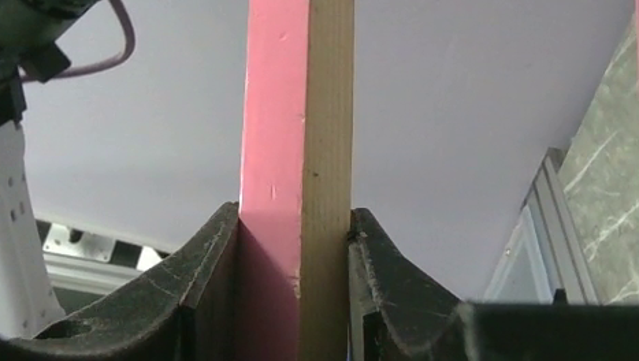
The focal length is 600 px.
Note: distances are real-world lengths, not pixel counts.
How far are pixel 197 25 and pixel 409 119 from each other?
0.801 ft

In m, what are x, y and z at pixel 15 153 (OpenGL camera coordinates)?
(-0.195, 0.017, -0.380)

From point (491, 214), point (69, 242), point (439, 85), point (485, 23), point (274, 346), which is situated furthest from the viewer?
point (69, 242)

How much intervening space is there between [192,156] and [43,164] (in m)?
0.222

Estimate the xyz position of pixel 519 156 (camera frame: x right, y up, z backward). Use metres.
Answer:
(0.219, 0.027, -0.648)

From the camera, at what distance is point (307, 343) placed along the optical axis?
121 millimetres

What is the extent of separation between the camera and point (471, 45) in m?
0.569

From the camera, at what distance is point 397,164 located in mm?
680

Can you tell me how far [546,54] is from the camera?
0.562m

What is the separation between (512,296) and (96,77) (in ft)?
1.763

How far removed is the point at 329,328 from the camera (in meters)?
0.126

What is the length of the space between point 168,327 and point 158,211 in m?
0.766

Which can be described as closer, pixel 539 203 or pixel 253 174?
pixel 253 174

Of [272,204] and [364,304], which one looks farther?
[272,204]

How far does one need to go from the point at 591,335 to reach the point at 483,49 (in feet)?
1.879

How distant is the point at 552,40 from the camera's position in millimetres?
551

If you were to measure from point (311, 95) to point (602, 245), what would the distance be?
444 mm

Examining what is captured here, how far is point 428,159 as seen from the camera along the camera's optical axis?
66.7 centimetres

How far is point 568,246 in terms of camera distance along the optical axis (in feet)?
1.829

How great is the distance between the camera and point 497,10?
21.31 inches

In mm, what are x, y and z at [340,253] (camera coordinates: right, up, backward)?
(4, -16, -131)

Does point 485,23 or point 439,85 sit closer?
point 485,23

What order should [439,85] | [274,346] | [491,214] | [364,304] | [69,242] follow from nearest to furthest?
[364,304]
[274,346]
[439,85]
[491,214]
[69,242]
